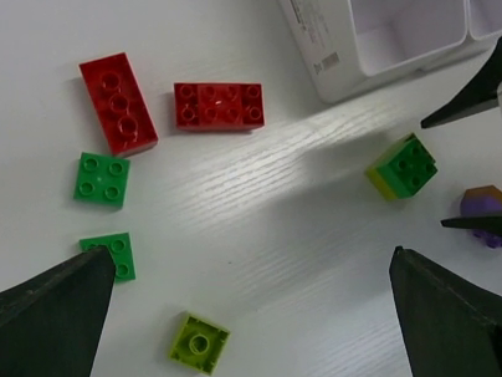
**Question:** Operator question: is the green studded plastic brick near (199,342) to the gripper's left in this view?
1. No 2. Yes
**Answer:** 2

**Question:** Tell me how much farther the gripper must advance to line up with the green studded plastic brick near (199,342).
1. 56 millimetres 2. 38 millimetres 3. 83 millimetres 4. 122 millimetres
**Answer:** 1

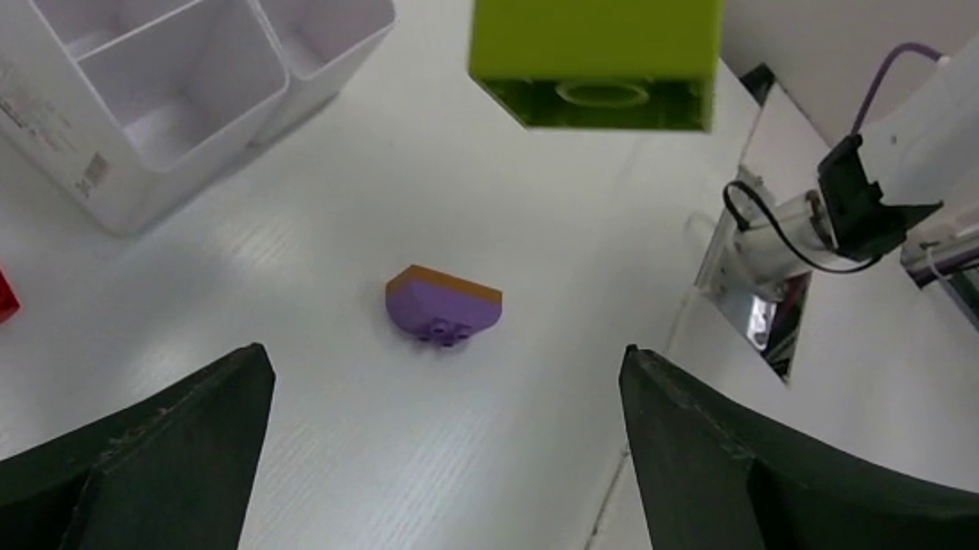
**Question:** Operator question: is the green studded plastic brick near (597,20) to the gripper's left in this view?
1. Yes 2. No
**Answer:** 2

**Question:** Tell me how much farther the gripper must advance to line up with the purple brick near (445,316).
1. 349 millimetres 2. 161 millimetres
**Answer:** 2

